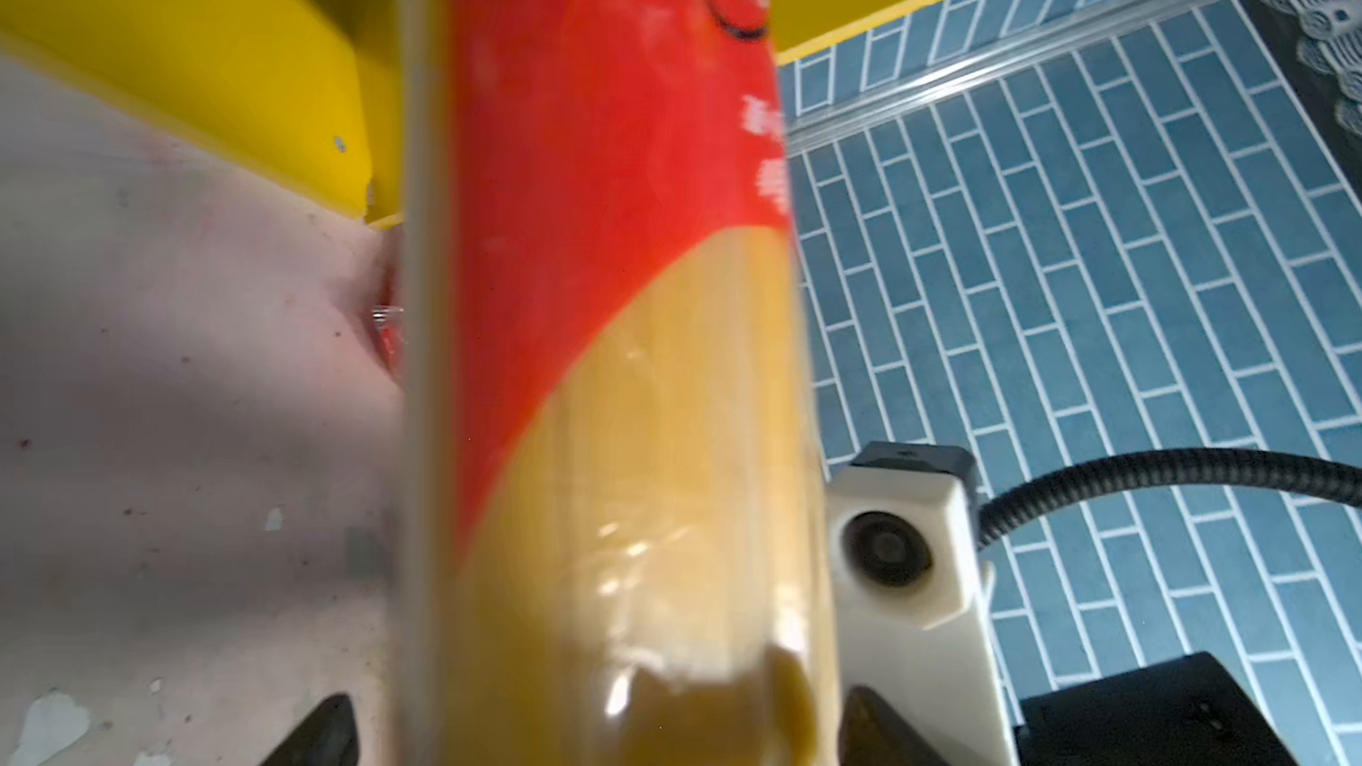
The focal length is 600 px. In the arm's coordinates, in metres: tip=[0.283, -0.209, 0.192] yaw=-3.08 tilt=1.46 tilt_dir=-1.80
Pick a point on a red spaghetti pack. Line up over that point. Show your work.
Red spaghetti pack: pixel (597, 149)
Spot straight below the gripper: (589, 717)
Gap right in the image ≈ -0.058 m
Gap up in the image ≈ 0.049 m
Image right, in the arm's axes = (cos(yaw), sin(yaw)) = (cos(-3.08), sin(-3.08)) = (-0.998, -0.062)
Image up, in the arm's axes = (-sin(yaw), cos(yaw)) = (0.062, -0.998)
Move = gap right × image right + gap up × image up = -0.058 × (-0.998, -0.062) + 0.049 × (0.062, -0.998) = (0.061, -0.045) m
Target = tip + move = (0.283, -0.209) + (0.061, -0.045) = (0.344, -0.254) m
Distance to move = √(0.061² + (-0.045)²) = 0.076 m
Already lined up (within 0.02 m)? 0.076 ≥ 0.02, so no
